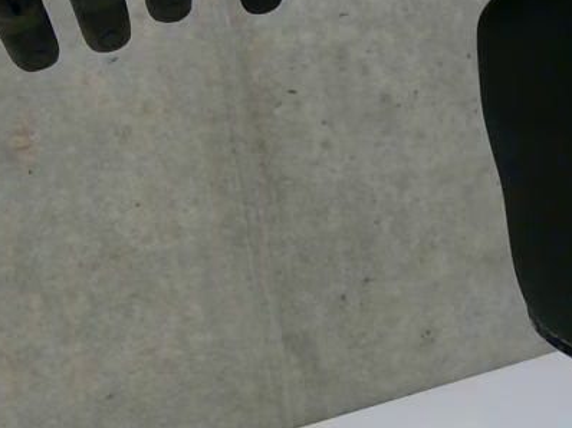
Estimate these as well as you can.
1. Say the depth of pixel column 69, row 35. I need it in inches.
25 inches
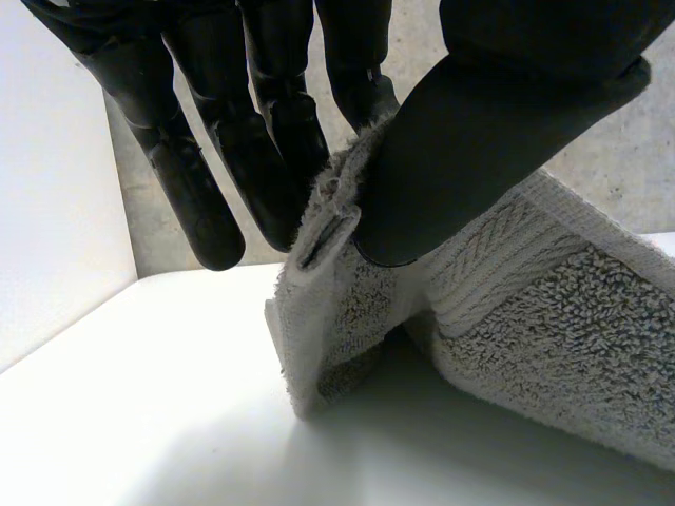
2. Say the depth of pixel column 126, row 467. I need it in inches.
9 inches
